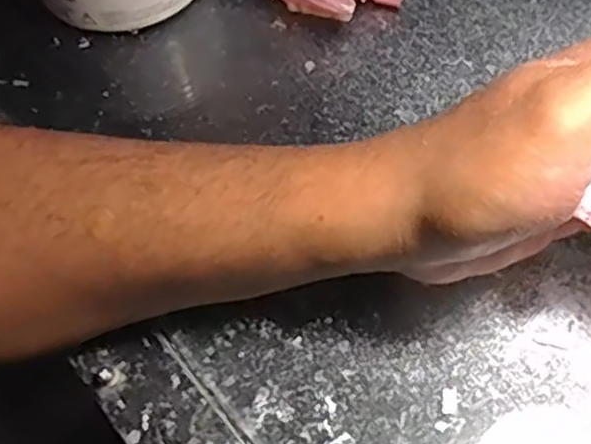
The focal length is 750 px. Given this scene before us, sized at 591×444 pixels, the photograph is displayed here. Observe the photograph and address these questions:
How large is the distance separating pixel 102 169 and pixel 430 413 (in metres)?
0.143

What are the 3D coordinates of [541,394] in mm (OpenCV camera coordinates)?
(90, 63, 272)

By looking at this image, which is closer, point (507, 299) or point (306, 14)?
point (507, 299)

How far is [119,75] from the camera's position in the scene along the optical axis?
36.7cm

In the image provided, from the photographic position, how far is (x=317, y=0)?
357 mm

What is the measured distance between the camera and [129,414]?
28.4 cm

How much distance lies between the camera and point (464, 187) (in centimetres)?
21.1

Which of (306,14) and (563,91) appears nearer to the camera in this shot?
(563,91)

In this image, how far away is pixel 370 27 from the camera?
0.370 metres

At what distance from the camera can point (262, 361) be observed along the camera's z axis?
0.287 m

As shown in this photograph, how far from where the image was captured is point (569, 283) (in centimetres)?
29.2

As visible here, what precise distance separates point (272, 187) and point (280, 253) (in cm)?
2.1

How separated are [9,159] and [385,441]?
0.528 ft

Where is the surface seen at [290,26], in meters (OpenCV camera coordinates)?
(-0.002, -0.099, 0.376)

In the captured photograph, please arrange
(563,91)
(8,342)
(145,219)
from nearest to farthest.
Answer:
(563,91) < (145,219) < (8,342)

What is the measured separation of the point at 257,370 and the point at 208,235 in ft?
0.228

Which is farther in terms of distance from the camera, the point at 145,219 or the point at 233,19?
the point at 233,19

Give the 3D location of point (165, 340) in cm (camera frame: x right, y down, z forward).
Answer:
(-4.9, 4.5, 29.7)

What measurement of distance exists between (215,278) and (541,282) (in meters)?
0.131

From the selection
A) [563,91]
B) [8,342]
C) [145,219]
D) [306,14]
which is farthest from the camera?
[306,14]

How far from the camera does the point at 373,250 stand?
0.777 ft

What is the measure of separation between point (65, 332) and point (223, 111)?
0.128 m

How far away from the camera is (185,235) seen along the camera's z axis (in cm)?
24.2
